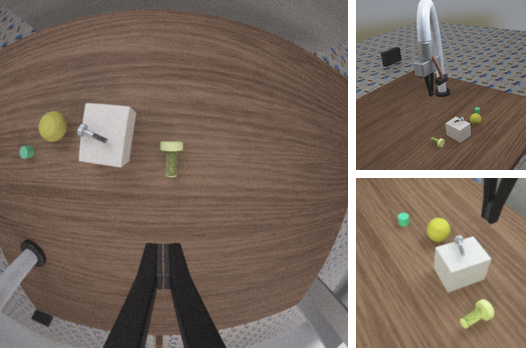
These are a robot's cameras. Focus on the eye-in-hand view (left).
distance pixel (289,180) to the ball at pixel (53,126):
50.3 cm.
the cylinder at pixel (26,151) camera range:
25.4 cm.
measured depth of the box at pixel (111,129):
22.3 cm.
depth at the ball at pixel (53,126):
22.6 cm.
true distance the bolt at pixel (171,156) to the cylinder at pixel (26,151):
30.1 cm.
